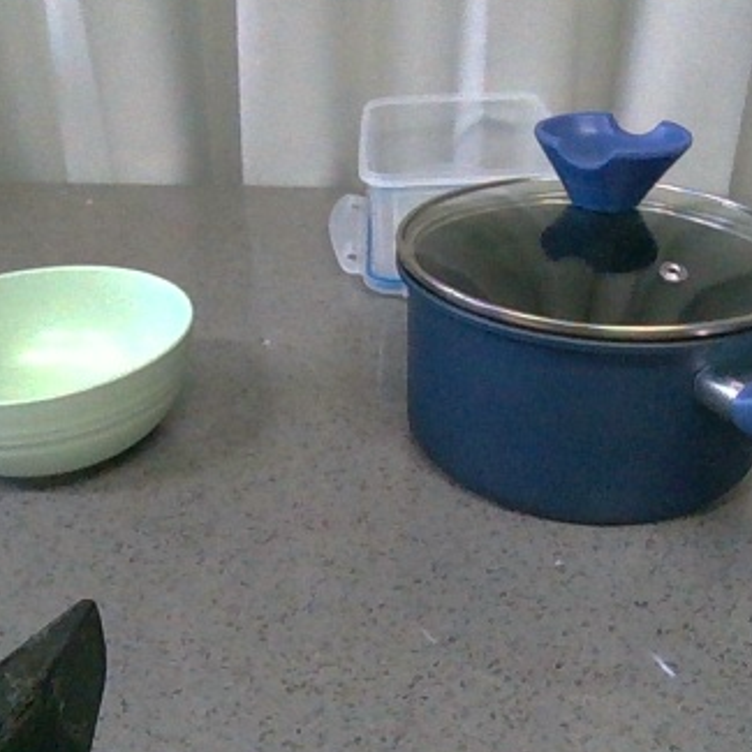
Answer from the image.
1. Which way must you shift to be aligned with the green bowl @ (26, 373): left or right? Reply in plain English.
Left, I think.
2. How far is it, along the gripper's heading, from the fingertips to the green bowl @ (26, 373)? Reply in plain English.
Approximately 317 millimetres.
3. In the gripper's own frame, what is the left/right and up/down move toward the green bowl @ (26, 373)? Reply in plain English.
Go 183 millimetres left and 132 millimetres down.
